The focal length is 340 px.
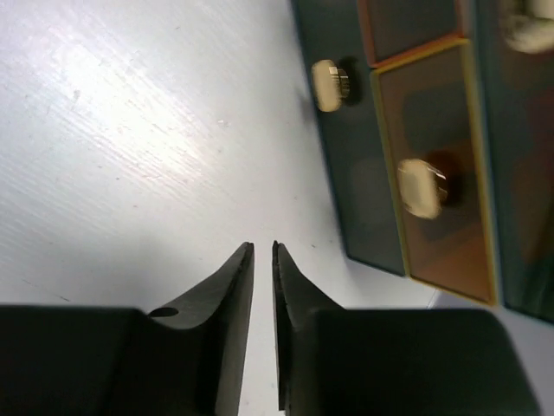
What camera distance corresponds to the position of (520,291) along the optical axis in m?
0.196

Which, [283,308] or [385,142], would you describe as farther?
[385,142]

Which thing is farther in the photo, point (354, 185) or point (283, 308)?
point (354, 185)

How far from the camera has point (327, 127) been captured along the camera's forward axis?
309mm

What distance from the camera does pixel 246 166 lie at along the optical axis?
0.295m

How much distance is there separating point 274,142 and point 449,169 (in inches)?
5.85

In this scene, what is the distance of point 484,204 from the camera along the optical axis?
0.200 meters

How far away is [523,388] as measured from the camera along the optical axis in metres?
0.030

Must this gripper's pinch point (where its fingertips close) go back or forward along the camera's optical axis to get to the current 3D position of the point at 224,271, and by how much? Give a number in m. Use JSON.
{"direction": "back", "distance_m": 0.040}

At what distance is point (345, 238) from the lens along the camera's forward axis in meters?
0.340

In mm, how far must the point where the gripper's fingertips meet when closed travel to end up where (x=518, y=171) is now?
142

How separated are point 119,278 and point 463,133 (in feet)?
0.839

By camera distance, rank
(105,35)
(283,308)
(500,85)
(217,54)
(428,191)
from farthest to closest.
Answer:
1. (217,54)
2. (105,35)
3. (428,191)
4. (500,85)
5. (283,308)

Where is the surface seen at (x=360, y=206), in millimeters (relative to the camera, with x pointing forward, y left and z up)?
(303, -74, 6)

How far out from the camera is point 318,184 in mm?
330

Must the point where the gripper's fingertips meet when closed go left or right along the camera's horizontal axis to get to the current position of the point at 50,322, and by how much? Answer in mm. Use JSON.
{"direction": "left", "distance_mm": 16}

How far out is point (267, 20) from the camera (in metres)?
0.291

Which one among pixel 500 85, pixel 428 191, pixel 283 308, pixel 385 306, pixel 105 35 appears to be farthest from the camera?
pixel 385 306

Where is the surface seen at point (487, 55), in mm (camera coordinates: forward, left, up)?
(173, -109, 81)

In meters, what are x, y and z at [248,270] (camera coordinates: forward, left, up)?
(0.125, 0.011, -0.021)

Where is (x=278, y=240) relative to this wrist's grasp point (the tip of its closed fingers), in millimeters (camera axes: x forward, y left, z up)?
(166, -7, -9)

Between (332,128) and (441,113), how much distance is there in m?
0.111

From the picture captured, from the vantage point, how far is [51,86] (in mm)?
226

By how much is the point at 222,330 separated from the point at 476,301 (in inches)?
8.42

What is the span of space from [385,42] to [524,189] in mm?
126

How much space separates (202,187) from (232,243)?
0.055m

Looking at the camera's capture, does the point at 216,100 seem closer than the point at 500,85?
No
